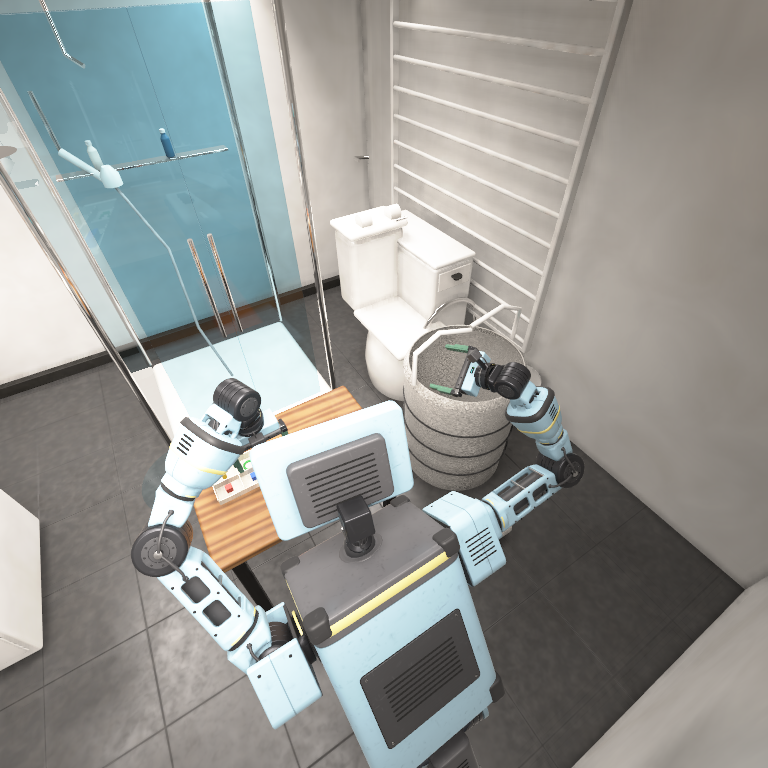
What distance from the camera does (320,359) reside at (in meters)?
3.13

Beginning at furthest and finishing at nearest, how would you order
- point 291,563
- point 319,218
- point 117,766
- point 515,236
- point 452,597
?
1. point 319,218
2. point 515,236
3. point 117,766
4. point 291,563
5. point 452,597

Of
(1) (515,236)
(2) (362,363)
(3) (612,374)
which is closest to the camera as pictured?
(3) (612,374)

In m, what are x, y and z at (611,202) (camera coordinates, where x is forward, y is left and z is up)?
(1.780, -0.964, 0.769)

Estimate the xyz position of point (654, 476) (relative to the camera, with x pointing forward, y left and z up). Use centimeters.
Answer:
(213.1, -137.2, -46.9)

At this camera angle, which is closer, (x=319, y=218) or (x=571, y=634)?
(x=571, y=634)

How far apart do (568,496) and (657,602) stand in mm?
589

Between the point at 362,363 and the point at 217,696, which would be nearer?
the point at 217,696

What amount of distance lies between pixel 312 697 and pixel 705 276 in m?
1.85

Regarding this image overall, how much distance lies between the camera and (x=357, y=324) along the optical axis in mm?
3424

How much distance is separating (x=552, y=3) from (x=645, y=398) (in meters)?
1.72

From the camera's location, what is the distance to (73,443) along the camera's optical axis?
2.62 metres

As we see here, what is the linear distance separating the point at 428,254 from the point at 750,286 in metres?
1.46

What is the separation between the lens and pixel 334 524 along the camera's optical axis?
7.234 ft

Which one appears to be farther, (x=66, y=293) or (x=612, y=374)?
(x=66, y=293)

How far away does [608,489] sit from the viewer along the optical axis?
2319 mm

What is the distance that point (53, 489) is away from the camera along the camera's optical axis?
94.00 inches

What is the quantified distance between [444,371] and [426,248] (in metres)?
0.73

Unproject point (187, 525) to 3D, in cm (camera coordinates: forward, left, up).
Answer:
(84.0, 39.3, -28.3)

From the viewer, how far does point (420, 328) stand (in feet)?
8.50

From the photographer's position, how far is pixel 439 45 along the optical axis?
2.25 metres

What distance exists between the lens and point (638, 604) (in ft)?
6.25

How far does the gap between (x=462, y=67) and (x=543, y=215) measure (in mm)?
891
